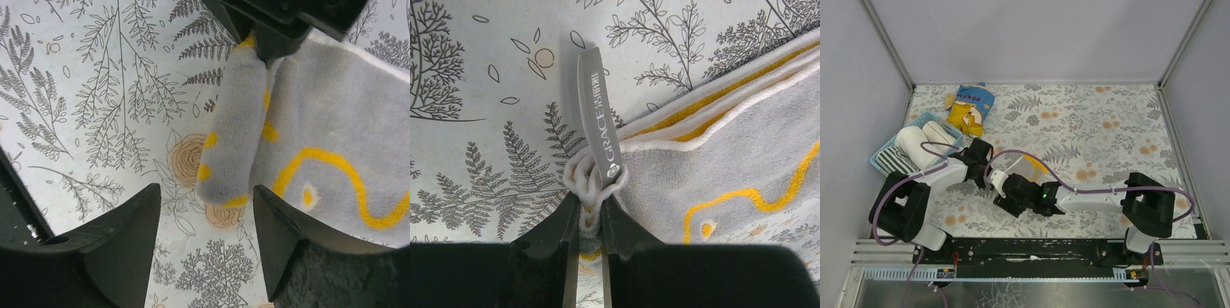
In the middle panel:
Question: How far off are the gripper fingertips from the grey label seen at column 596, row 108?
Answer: 2.0 in

